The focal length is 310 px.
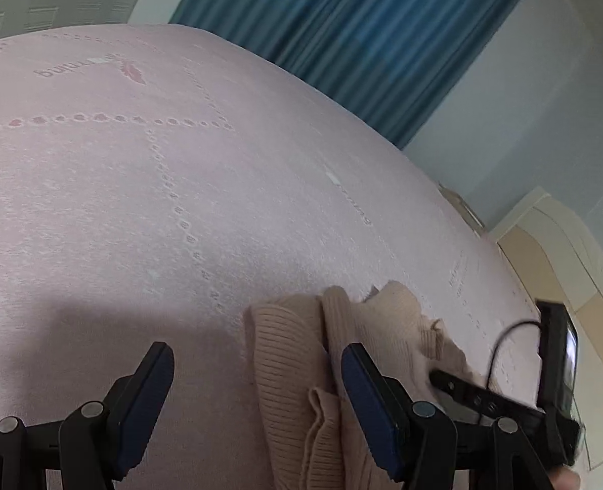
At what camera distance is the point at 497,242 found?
178.3cm

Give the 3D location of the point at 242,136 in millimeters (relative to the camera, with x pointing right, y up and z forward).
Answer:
(-85, 165, 448)

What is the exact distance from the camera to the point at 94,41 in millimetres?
458

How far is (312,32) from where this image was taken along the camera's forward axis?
5.488 ft

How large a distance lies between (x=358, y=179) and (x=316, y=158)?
116 millimetres

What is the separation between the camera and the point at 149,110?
34.8cm

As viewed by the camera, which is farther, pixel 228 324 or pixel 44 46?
pixel 44 46

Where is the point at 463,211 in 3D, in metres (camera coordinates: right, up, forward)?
(0.837, 0.180, 1.453)

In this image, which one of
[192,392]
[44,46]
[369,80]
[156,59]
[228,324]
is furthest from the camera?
[369,80]

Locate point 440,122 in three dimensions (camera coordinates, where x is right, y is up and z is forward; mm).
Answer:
(1046, 898, 2016)

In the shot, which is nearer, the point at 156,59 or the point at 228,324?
the point at 228,324

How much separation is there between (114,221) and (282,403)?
0.171 m

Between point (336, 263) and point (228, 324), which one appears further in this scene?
point (336, 263)

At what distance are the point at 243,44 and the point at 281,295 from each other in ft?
6.762

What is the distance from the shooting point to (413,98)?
192.7 centimetres

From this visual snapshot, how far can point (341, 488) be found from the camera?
0.397 feet

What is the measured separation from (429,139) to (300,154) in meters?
1.944

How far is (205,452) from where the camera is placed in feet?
0.433

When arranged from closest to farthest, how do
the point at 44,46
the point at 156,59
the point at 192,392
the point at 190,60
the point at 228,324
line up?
the point at 192,392
the point at 228,324
the point at 44,46
the point at 156,59
the point at 190,60

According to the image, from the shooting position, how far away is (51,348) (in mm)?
116

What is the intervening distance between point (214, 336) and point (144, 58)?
60.4cm

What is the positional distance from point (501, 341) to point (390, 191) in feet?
1.482

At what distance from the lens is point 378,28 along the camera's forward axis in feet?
5.402
